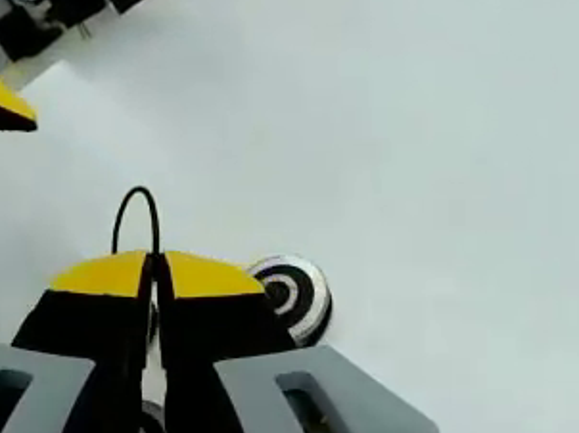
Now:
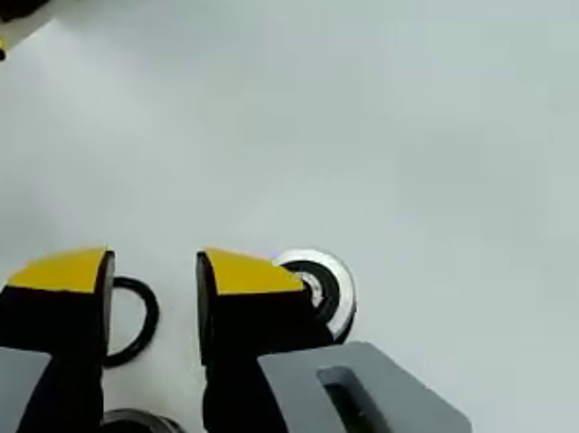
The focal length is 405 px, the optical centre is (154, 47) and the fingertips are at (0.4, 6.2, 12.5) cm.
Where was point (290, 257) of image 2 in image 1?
[269, 263]
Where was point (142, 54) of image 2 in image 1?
[147, 89]
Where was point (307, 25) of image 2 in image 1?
[296, 54]
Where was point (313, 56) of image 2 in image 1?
[300, 82]
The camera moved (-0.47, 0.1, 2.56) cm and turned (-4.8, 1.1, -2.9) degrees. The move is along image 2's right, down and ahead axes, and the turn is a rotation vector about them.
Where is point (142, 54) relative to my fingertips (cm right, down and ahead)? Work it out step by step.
Same point in image 1: (147, 89)
Lens distortion: small
Without the rotation = (147, 89) rotated by (4.8, -1.1, 2.9) degrees = (138, 54)
Disparity in x = 138 - 142 = -4 px, too small to triangulate
Depth by eye ≈ 35.6 cm
Right of the camera = (x - centre x) × depth / focal length = (142 - 154) × 35.6 / 405 = -1.1 cm
Down from the camera = (y - centre y) × depth / focal length = (54 - 47) × 35.6 / 405 = 0.6 cm
From the fingertips = (right, down, depth) - fingertips = (-1.1, 0.6, 35.6) - (0.4, 6.2, 12.5) = (-1.5, -5.6, 23.1) cm
Between the fingers? no
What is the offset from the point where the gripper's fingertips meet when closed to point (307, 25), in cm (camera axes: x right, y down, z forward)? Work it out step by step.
Same point in image 1: (296, 54)
Lens distortion: too large to triangulate
Depth by eye ≈ 28.4 cm
Right of the camera ≈ 11.3 cm
Down from the camera ≈ -1.6 cm
From the fingertips = (right, down, depth) - fingertips = (11.3, -1.6, 28.4) - (0.4, 6.2, 12.5) = (10.9, -7.8, 15.9) cm
Between the fingers? no
